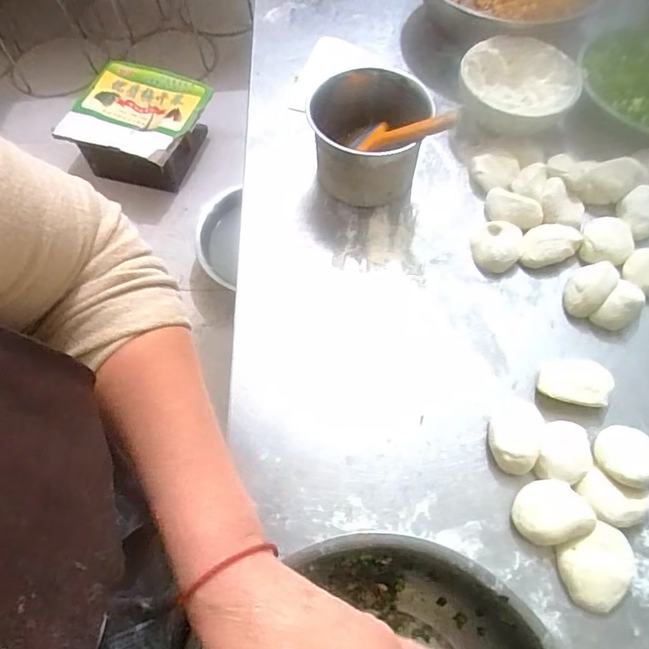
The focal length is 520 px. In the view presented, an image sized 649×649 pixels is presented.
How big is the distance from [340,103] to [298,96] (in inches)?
3.34

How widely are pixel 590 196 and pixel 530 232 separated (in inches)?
3.80

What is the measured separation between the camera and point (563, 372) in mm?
490

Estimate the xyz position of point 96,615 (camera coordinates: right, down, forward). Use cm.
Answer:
(-8.5, 10.8, 19.1)

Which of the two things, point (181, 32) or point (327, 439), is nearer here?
point (327, 439)

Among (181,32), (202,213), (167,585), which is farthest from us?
(181,32)

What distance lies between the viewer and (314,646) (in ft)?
0.689

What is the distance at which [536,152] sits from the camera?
2.022 feet

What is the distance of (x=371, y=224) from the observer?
0.591m

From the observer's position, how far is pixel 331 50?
726 mm

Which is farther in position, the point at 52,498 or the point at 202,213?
the point at 202,213

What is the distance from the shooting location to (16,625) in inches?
6.28

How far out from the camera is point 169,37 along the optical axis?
2074mm

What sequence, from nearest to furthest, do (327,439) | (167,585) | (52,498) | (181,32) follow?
(52,498) → (167,585) → (327,439) → (181,32)

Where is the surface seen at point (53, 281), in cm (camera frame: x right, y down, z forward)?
(-14.2, -2.2, 26.9)

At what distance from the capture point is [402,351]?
521 mm

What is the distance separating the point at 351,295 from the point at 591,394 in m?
0.252

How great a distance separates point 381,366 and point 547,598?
23.9cm

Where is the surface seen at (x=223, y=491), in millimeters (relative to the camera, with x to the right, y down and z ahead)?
(-50, 82, 254)

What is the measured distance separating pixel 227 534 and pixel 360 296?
0.354 metres

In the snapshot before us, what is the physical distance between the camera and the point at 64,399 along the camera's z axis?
202 mm

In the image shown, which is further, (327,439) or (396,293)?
(396,293)

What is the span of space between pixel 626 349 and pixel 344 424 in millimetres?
293
